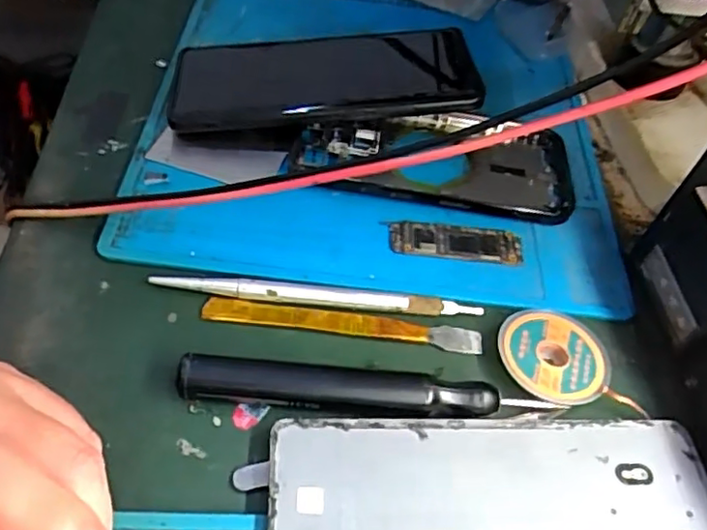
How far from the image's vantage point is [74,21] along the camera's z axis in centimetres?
119.8

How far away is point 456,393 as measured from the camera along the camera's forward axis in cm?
24.3

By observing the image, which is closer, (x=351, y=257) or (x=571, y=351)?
(x=571, y=351)

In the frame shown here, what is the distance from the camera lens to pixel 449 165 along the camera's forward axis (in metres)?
0.339

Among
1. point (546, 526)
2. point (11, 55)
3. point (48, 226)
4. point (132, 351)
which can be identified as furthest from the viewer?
point (11, 55)

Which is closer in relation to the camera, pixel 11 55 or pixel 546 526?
pixel 546 526

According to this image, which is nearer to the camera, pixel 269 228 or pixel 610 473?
pixel 610 473

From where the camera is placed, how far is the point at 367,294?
0.901 ft

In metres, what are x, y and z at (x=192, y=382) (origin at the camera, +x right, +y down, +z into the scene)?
(-0.061, 0.044, 0.230)

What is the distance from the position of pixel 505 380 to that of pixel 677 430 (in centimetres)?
6.7

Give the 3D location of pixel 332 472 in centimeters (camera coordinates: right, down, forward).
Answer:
(-0.8, 7.5, 22.2)

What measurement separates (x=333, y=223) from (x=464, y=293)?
71 mm

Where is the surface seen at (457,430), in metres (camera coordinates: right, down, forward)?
(0.040, 0.063, 0.238)

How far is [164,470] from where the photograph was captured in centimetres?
22.2

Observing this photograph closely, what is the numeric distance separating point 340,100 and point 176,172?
93 mm

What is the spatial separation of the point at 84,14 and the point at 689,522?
1284 mm

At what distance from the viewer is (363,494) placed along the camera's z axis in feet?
0.718

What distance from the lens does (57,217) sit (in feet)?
0.908

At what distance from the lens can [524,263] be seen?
0.989 ft

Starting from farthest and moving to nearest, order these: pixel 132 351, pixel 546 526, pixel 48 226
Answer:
pixel 48 226
pixel 132 351
pixel 546 526

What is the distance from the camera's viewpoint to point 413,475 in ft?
0.742

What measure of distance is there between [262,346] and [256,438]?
0.037 meters

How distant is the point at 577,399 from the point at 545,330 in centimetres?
3.3
